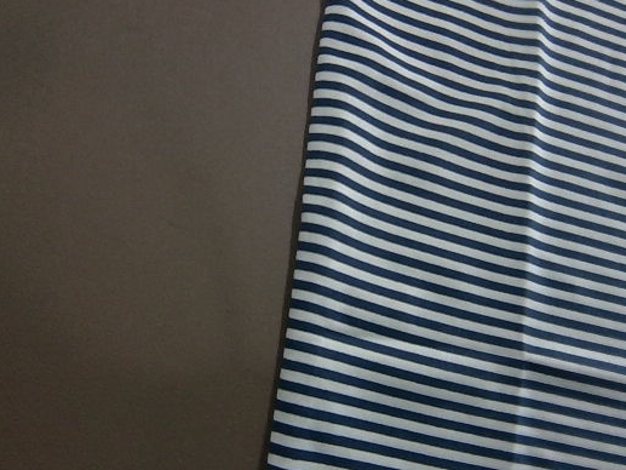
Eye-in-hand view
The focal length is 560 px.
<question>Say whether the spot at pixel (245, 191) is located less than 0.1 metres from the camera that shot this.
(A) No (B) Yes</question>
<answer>A</answer>
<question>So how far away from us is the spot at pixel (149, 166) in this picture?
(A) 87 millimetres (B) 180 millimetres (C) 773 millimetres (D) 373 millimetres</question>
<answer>B</answer>
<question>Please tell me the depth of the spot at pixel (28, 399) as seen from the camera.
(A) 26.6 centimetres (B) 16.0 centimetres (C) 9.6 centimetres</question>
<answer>B</answer>
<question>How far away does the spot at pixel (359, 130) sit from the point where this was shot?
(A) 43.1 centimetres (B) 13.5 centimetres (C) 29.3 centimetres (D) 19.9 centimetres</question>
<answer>D</answer>
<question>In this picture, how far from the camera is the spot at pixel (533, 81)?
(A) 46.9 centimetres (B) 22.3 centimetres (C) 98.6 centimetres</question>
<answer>B</answer>
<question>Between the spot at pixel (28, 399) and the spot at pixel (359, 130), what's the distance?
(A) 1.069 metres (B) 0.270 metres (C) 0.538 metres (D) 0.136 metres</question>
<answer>D</answer>
